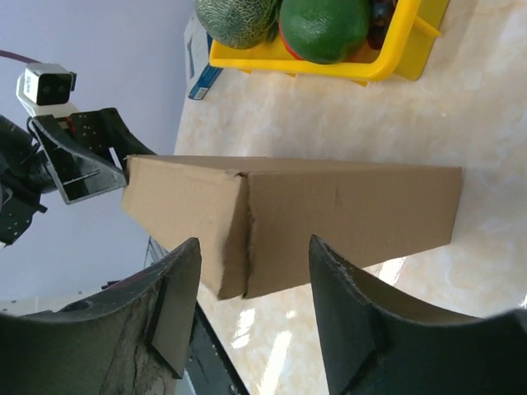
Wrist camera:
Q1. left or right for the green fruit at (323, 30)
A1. right

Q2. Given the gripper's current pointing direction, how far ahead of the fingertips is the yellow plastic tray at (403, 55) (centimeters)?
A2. 17.3 centimeters

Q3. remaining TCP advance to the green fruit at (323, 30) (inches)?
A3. 6.9 inches

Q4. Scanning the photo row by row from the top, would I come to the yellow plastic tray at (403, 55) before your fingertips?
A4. yes

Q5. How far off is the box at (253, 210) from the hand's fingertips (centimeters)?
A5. 1.7 centimeters

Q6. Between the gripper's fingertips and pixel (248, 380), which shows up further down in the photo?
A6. pixel (248, 380)

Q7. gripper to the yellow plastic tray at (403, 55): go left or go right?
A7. right

